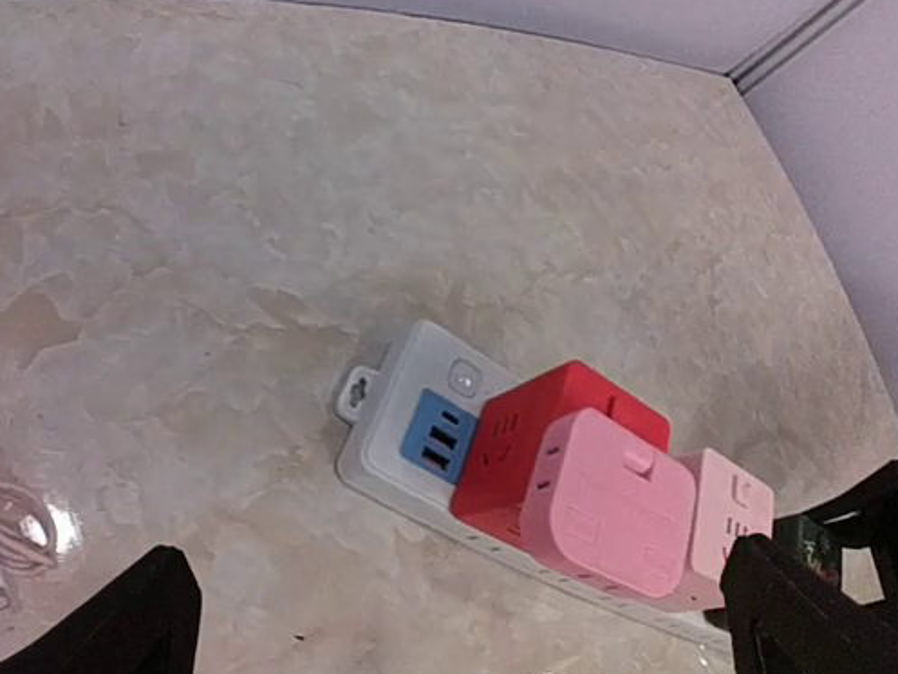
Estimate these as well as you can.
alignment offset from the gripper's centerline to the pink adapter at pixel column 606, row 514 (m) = 0.05 to the right / 0.08 down
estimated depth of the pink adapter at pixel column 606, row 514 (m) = 0.20
